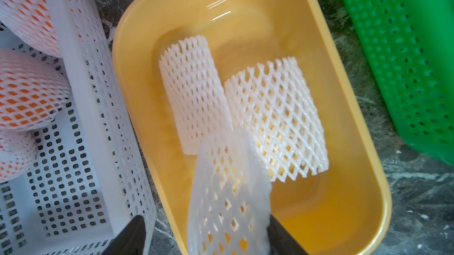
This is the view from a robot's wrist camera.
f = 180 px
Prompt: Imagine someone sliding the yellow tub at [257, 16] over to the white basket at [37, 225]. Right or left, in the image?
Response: left

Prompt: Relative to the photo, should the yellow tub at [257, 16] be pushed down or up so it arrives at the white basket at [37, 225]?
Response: down

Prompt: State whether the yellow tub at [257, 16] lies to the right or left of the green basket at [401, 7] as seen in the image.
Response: left

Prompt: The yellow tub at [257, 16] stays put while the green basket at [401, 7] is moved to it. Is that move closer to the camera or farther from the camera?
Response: farther

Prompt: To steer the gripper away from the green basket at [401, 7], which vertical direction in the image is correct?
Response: down

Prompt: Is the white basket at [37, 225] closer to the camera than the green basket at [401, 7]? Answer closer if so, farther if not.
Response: farther

